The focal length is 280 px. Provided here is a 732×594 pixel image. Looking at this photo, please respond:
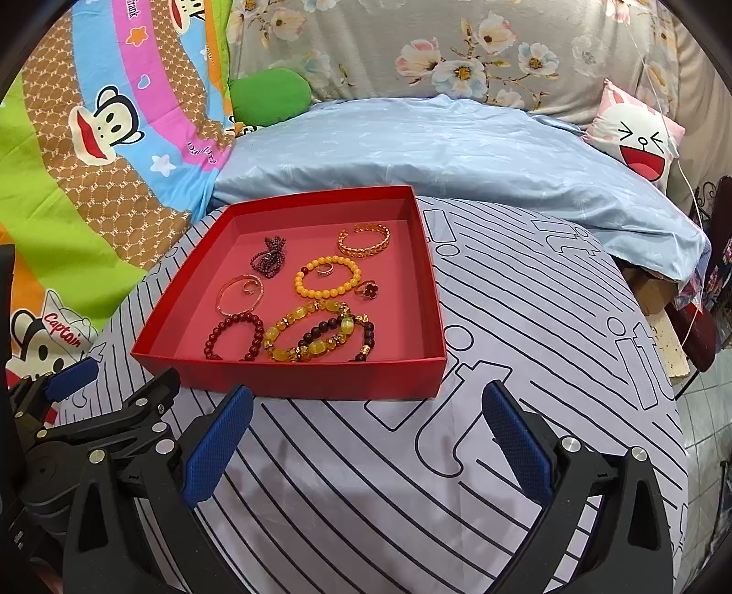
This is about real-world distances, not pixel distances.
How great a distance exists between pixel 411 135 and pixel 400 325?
0.503 metres

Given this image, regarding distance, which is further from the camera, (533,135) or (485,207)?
(533,135)

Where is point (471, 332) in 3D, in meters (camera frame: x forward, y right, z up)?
(0.221, 0.085, -0.020)

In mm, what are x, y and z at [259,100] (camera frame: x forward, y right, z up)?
(782, -399, 765)

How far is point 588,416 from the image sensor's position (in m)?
0.153

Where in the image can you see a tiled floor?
[705, 411]

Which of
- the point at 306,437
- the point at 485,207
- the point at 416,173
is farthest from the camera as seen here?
the point at 416,173

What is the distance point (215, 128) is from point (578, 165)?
93.4 centimetres

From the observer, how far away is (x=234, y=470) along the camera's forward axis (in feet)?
0.517

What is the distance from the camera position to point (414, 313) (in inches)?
9.42

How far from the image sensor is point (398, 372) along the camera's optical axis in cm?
15.7

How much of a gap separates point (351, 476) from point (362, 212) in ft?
0.947

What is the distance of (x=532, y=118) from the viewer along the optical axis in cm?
79.2

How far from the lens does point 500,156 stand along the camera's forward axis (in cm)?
44.3

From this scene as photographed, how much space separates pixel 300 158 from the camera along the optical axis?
469 millimetres

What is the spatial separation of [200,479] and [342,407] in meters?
0.135

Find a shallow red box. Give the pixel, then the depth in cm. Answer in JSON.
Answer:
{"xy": [292, 381], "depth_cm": 17.1}

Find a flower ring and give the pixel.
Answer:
[368, 289]

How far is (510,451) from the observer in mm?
77

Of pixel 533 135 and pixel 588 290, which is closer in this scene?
pixel 588 290
